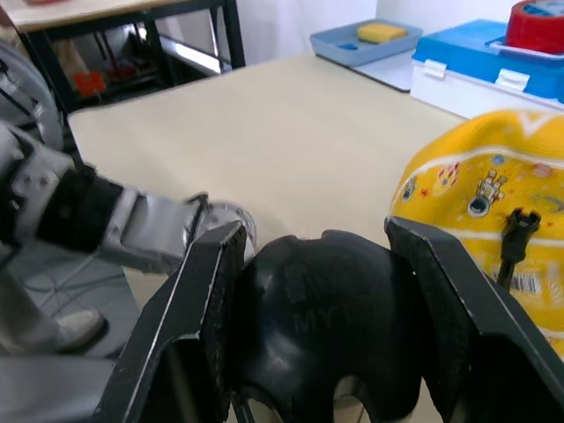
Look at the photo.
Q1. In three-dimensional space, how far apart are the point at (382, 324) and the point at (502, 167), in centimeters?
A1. 23.9 centimeters.

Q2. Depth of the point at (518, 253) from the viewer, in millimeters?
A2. 231 millimeters.

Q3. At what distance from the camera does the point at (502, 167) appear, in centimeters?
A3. 25.3 centimeters.

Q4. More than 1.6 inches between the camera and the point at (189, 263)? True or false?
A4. True.

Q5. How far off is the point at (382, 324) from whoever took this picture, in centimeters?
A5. 6.8 centimeters.

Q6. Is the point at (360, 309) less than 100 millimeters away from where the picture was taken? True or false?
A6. True.

